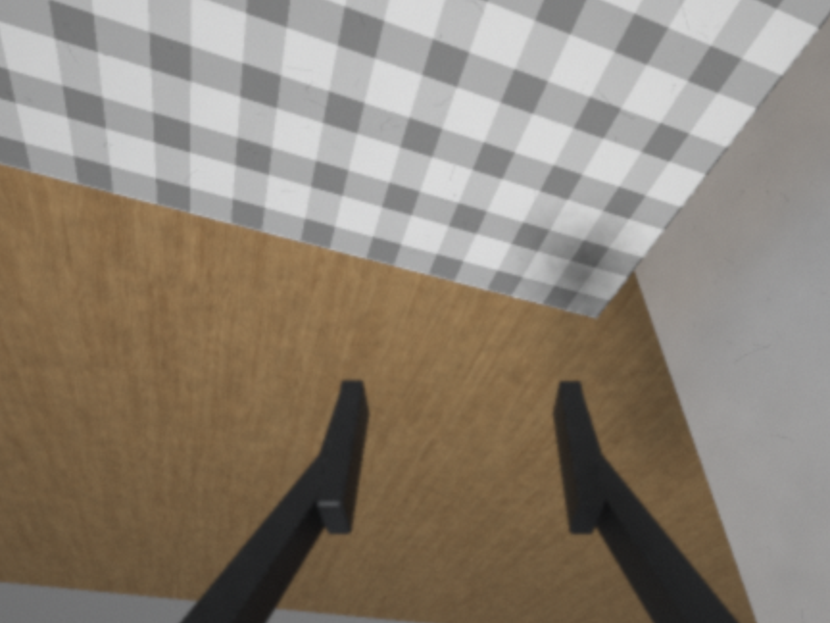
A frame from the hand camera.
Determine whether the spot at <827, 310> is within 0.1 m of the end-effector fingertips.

Nope

